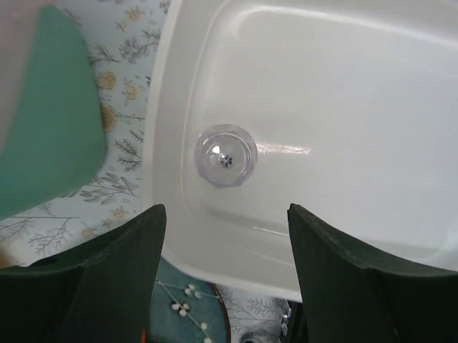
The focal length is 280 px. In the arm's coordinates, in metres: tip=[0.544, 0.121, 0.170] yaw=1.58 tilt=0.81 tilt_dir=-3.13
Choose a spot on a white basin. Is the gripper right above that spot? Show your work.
White basin: at (343, 107)
Spot straight below the gripper: (229, 183)
Gap right in the image: about 0.116 m
Gap up in the image: about 0.078 m
Image right, in the arm's axes = (cos(yaw), sin(yaw)) = (cos(1.58), sin(1.58)) = (-0.009, 1.000)
Image up, in the arm's axes = (-sin(yaw), cos(yaw)) = (-1.000, -0.009)
Move = gap right * image right + gap up * image up = 0.116 * (-0.009, 1.000) + 0.078 * (-1.000, -0.009) = (-0.079, 0.115) m
New position = tip + move = (0.544, 0.121) + (-0.079, 0.115) = (0.465, 0.236) m
Distance to move = sqrt((-0.079)^2 + 0.115^2) = 0.140 m
Lined up (within 0.02 m)? 0.140 >= 0.02, so no
